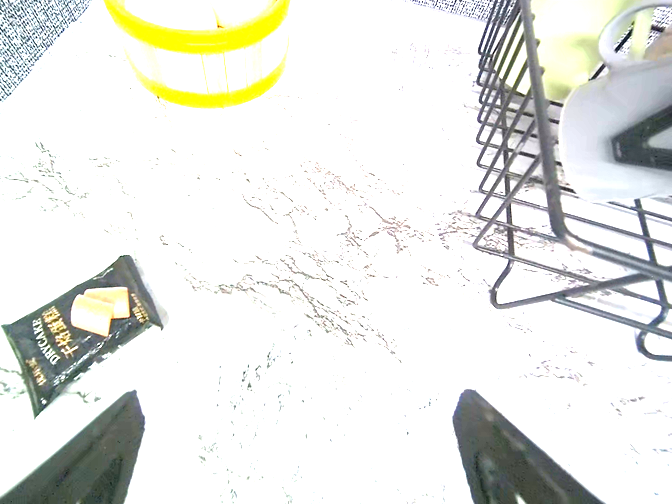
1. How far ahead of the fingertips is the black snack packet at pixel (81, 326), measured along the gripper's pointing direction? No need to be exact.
Approximately 74 mm
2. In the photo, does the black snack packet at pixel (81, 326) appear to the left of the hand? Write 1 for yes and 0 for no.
1
